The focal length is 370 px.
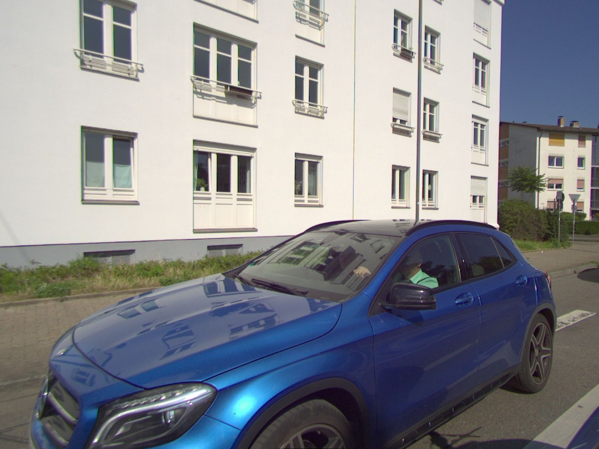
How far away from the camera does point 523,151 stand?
4920 cm

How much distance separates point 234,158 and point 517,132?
50.8 meters

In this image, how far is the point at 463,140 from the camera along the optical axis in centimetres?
1644

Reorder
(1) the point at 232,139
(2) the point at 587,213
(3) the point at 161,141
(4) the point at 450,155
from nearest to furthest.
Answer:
(3) the point at 161,141 < (1) the point at 232,139 < (4) the point at 450,155 < (2) the point at 587,213

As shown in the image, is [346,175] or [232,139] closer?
[232,139]

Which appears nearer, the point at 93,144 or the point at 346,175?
the point at 93,144

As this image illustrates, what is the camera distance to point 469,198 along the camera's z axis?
55.4 feet

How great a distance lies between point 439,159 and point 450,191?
1.54m

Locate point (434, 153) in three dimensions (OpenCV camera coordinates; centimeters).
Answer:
(567, -286, 1528)

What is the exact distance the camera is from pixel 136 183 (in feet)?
28.8

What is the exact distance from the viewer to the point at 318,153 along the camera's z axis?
11687 mm

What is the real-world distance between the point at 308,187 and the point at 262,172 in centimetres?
177

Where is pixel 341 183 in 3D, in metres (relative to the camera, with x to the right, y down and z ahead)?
(1.43, -1.31, 12.34)

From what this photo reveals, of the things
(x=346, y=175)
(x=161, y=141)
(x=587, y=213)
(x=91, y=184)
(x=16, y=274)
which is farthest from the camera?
(x=587, y=213)

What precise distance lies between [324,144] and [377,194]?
9.52 feet

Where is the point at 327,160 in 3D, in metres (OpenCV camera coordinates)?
(0.93, -1.99, 11.95)

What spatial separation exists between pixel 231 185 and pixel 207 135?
3.05 m

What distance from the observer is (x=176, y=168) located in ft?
30.2

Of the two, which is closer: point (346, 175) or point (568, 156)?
point (346, 175)

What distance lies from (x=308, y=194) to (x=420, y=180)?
558cm

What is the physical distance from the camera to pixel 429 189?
15.3 metres

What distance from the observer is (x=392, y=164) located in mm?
13795

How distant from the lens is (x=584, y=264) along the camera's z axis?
11604mm
